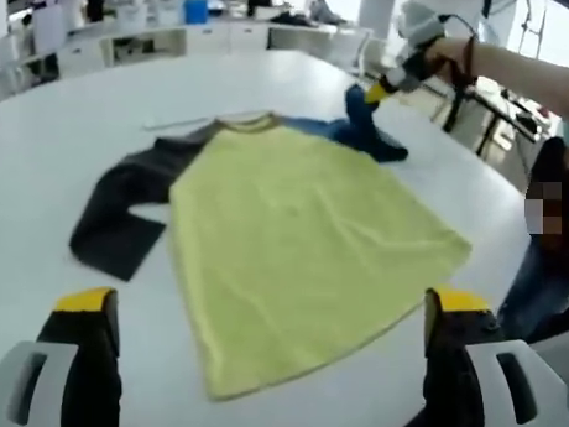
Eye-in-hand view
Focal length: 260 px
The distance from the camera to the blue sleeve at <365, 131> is 44.3 centimeters.
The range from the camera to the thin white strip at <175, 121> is 45.6 centimeters.
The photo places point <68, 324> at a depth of 6.5 centimeters.
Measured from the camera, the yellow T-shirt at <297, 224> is 31.6 centimeters away.
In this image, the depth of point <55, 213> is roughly 25.7 centimeters.
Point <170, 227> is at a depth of 28.5 centimeters.
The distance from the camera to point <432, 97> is 353.2 centimeters.
